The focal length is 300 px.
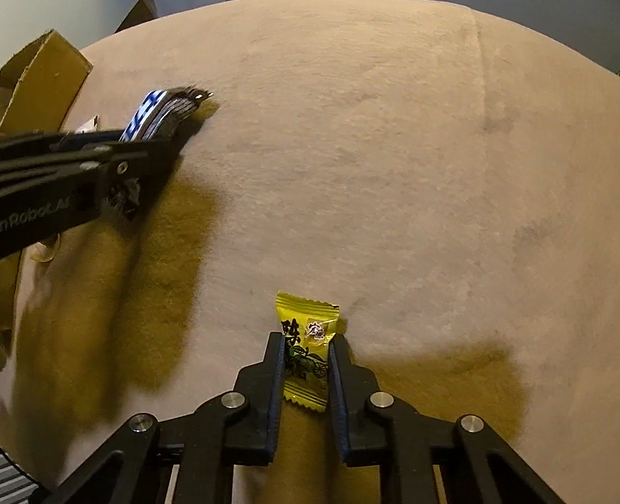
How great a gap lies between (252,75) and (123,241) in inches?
4.68

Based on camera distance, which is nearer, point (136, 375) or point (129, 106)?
point (136, 375)

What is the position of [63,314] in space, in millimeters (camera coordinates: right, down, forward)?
(-158, 38, 142)

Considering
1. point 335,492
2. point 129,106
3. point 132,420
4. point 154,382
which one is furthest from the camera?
point 129,106

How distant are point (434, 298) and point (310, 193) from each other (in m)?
0.07

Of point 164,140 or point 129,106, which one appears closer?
point 164,140

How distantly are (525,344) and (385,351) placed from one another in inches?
2.72

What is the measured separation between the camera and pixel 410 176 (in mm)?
129

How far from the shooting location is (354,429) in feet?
0.23

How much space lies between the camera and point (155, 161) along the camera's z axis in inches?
5.16

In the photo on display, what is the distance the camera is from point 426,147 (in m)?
0.13

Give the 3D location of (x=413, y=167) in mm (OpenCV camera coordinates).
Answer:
(48, -39, 129)

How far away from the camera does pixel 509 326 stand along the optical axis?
4.35 inches

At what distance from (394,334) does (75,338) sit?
0.18 m

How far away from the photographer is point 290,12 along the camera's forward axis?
0.16 m

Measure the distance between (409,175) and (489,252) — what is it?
51mm

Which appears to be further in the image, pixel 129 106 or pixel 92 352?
pixel 129 106

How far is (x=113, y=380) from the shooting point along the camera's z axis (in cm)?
13.0

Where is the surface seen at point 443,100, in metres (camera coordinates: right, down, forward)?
(0.071, -0.081, 0.133)

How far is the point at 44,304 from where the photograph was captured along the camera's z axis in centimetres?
14.5

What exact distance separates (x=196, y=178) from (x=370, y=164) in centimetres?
8.6

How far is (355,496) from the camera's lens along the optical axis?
0.346ft

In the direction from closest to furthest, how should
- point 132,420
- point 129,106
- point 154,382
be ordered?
1. point 132,420
2. point 154,382
3. point 129,106
